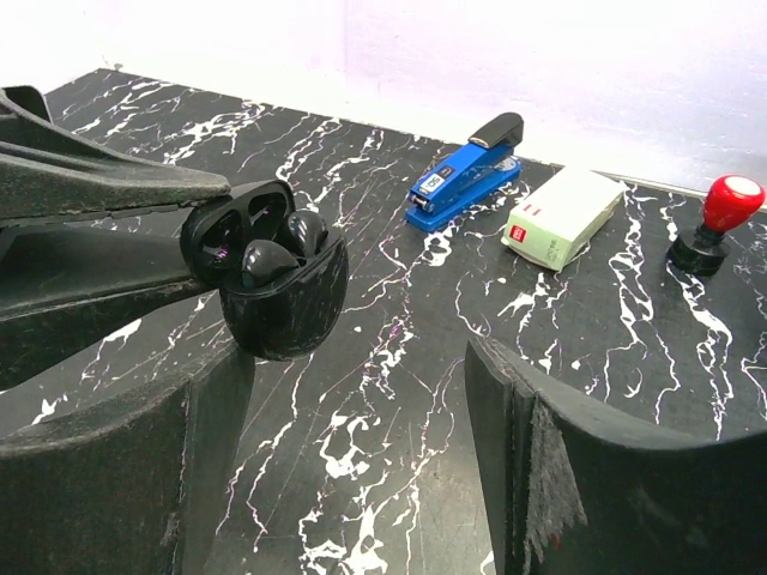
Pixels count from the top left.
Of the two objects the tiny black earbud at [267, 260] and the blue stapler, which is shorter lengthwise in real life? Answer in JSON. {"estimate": "tiny black earbud"}
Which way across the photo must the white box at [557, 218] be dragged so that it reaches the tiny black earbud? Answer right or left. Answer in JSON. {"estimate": "left"}
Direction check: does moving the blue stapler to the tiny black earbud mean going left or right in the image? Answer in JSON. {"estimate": "left"}
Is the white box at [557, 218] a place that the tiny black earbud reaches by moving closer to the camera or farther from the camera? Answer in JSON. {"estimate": "farther"}
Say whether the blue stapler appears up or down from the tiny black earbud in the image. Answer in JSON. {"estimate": "up"}
